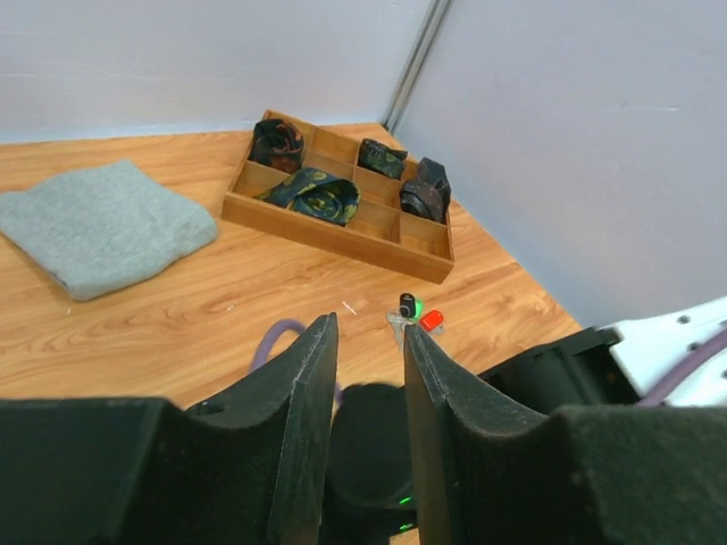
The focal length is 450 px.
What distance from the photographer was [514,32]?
775 mm

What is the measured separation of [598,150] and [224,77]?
2.045 feet

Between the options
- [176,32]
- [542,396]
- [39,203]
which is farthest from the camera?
[176,32]

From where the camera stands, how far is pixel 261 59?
73.0 cm

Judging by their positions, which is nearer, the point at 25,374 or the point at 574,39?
the point at 25,374

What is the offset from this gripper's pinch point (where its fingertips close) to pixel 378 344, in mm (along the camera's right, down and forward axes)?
(12, 70, 431)

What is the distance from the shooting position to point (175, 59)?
25.46 inches

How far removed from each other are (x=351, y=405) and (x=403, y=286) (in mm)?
454

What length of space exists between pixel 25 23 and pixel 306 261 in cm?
43.4

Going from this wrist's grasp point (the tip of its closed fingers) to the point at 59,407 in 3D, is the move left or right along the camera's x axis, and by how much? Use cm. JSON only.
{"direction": "left", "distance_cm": 2.4}

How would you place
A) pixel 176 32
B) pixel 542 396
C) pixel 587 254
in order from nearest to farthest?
pixel 542 396, pixel 176 32, pixel 587 254

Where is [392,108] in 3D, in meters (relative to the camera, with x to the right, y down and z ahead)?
(0.050, -0.382, 1.006)

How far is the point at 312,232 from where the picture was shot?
63.5 cm

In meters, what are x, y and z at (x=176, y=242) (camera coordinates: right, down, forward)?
(-0.237, -0.042, 0.541)

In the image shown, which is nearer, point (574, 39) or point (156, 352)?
point (156, 352)

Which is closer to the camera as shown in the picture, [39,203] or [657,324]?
[657,324]

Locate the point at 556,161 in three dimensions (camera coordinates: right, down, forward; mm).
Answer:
(329, -204, 783)

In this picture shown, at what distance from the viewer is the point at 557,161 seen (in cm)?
78.1

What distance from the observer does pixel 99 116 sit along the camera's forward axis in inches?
25.15

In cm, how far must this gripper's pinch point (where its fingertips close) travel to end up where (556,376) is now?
14.3

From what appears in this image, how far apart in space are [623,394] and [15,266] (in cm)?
57.5

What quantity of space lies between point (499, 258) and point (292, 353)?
0.747 metres

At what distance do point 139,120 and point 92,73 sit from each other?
0.310ft

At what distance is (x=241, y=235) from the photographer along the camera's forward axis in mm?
620

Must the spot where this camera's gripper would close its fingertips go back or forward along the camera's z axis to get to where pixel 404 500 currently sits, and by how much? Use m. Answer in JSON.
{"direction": "forward", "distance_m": 0.041}

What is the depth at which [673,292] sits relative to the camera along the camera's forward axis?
0.700 meters

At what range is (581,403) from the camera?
0.762 feet
